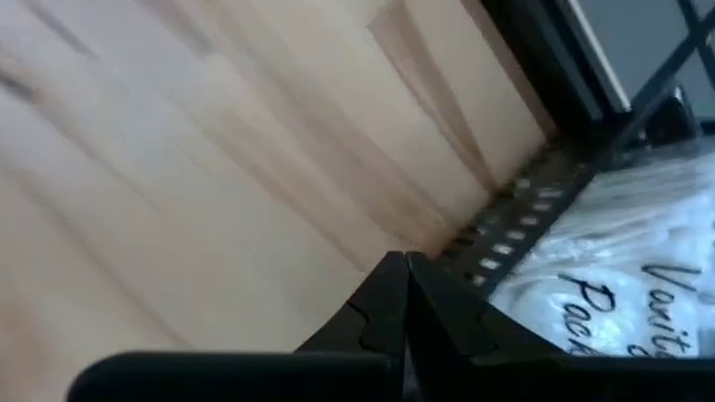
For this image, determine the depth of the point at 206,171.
Approximately 14.4 cm.
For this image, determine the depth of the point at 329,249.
Approximately 16.3 cm.
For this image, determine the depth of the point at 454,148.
Approximately 17.8 cm.
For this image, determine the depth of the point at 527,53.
Approximately 18.0 cm.
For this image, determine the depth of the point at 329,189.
Approximately 16.0 cm.
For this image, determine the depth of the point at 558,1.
Approximately 16.6 cm.
